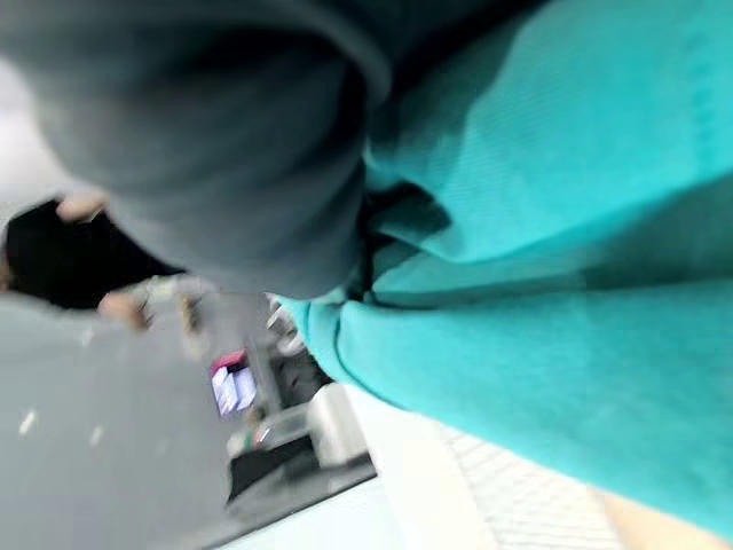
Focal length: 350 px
| the spot at pixel (171,65) depth value (centimetres) | 5.0 |
| the spot at pixel (481,110) depth value (centimetres) | 6.4 |
| the spot at pixel (583,476) depth value (centimetres) | 7.5 |
